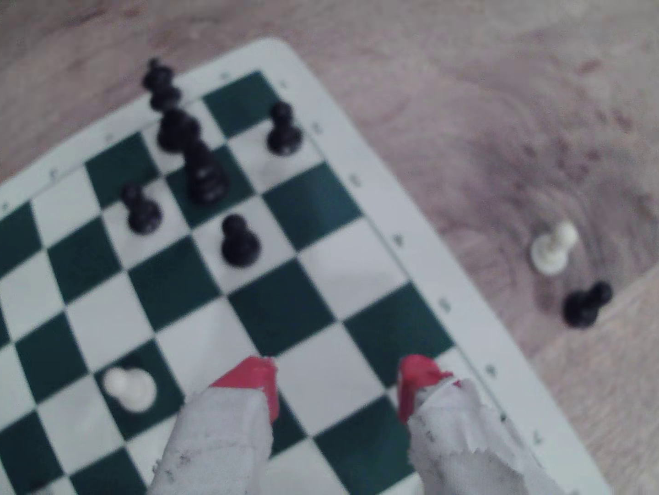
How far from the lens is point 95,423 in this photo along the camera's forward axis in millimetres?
222

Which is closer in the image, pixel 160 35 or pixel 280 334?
pixel 280 334

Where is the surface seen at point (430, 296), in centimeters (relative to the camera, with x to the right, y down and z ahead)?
(4.4, 2.1, 24.3)

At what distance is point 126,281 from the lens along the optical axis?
0.247 metres

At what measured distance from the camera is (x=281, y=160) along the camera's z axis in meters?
0.269

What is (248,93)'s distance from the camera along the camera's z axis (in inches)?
11.21

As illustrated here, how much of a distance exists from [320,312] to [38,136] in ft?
0.632

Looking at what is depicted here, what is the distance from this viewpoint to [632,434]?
216 mm

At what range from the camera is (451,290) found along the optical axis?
24.4cm

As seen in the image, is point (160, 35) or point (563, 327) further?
point (160, 35)

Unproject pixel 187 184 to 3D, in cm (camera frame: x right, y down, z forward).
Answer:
(-6.8, -3.1, 26.5)

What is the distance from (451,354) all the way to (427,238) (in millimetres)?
54

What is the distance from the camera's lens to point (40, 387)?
0.227m

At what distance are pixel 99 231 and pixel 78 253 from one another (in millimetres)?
15

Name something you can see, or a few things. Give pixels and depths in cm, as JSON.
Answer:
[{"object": "bench", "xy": [502, 96], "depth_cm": 28.4}]

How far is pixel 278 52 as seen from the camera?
29.5 cm

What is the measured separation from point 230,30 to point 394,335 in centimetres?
19.6

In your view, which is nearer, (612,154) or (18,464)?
(18,464)
